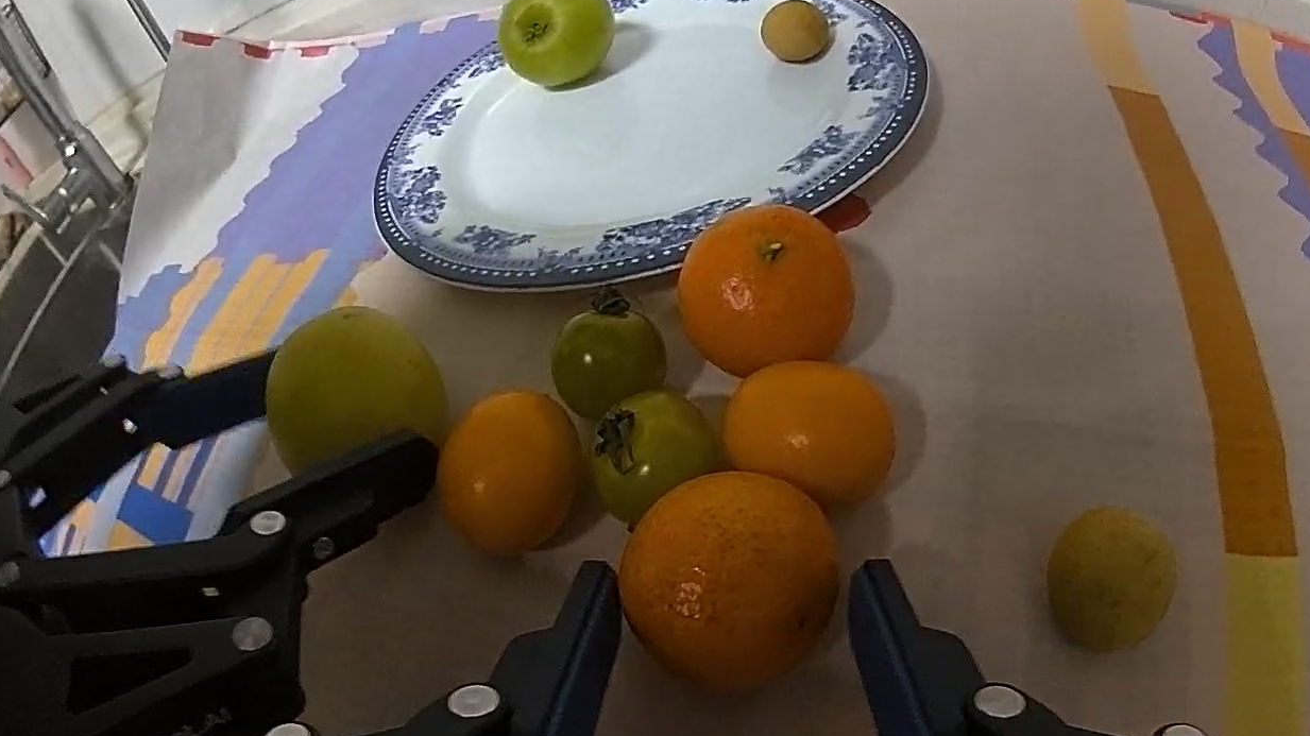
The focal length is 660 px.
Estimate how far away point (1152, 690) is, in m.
0.108
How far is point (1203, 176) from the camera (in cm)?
18.3
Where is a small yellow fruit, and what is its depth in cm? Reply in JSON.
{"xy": [1111, 568], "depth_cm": 10.4}
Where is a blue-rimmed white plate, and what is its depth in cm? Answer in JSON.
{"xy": [504, 180], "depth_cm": 22.5}
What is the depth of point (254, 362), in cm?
14.4
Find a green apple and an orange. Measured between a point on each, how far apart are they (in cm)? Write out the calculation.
Green apple: at (557, 27), depth: about 22.5 cm
Orange: at (728, 572), depth: about 10.2 cm
Gap in the image plane: about 19.0 cm
Depth gap = 22.5 - 10.2 = 12.3 cm
Straight-line distance = sqrt(gap in the image plane^2 + depth gap^2) = sqrt(19.0^2 + 12.3^2) = 22.6 cm
